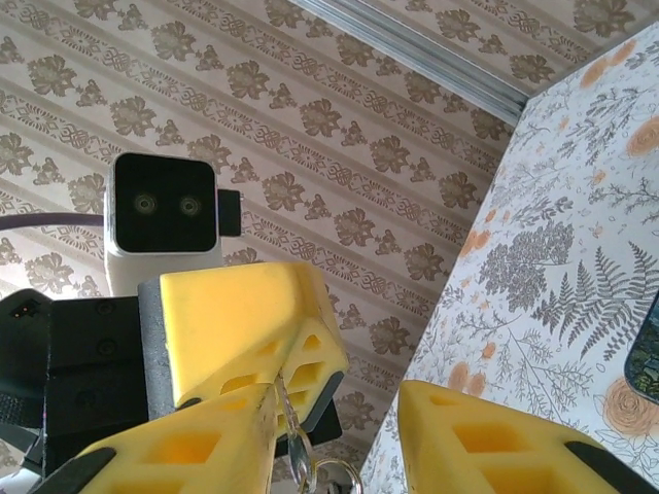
The spot at pixel [205, 164] lies at roughly 0.178 metres from the camera.
In camera coordinates, the spot at pixel [289, 239] has a depth of 0.679 metres.
Of the two, the spot at pixel [481, 83] and the spot at pixel [551, 312], the one nearest the camera is the spot at pixel [551, 312].
The 3D distance between the spot at pixel [486, 259] and the spot at pixel [481, 83] comes to 0.348 metres.
The camera sees the spot at pixel [296, 175] at a depth of 0.682 metres.
The image puts the spot at pixel [486, 259] at a depth of 0.530 metres.
